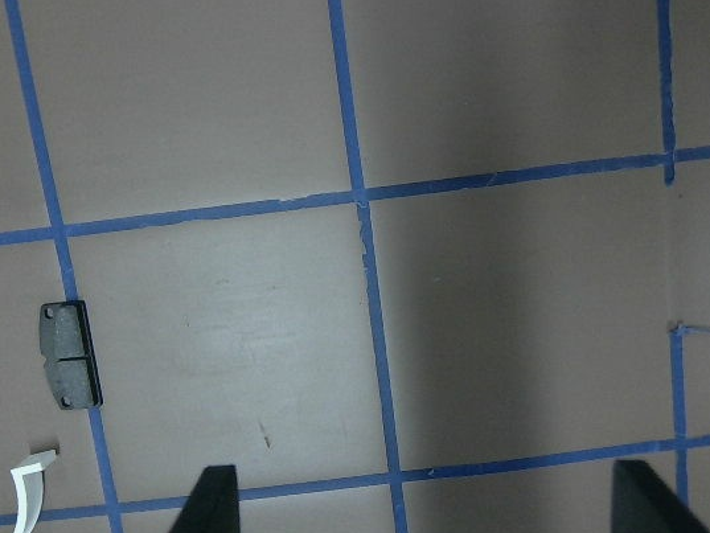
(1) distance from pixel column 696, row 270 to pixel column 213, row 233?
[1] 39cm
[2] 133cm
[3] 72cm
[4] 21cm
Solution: [1]
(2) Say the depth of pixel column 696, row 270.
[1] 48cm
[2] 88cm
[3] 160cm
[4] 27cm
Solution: [1]
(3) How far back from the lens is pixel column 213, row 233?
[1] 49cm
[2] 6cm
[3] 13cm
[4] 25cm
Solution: [1]
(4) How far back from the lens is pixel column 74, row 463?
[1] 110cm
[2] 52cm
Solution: [2]
